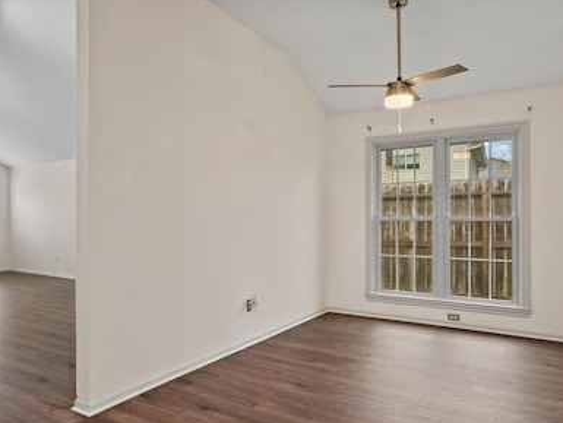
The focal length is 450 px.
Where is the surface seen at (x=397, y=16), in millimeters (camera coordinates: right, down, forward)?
(942, -1624, 3888)

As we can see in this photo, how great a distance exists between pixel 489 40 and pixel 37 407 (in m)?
4.62

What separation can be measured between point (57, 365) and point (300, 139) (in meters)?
3.36

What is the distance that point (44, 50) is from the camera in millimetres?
5051

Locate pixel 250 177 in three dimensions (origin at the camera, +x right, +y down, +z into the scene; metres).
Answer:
(-0.31, -0.32, 4.23)

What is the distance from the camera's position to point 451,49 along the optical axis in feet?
14.4

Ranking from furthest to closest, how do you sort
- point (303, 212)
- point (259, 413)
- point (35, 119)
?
point (35, 119) > point (303, 212) > point (259, 413)

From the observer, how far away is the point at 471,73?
4.72 m

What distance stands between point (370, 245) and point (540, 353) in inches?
79.3

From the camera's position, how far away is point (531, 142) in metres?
4.88

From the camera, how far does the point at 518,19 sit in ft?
13.0

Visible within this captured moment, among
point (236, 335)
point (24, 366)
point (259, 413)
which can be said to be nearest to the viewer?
point (259, 413)

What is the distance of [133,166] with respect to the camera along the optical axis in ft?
9.62

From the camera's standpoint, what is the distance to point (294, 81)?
503 cm

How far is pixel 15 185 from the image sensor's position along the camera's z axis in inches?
361

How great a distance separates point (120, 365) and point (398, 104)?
270cm

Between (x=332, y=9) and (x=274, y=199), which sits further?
(x=274, y=199)

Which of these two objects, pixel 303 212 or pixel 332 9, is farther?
pixel 303 212

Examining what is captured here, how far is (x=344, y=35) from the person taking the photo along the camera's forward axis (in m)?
4.34

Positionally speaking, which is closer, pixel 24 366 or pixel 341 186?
pixel 24 366

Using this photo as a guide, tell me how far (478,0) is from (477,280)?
291 cm

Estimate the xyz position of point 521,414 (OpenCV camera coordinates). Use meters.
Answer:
(1.45, 1.25, 2.94)

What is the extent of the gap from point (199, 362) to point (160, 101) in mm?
2047
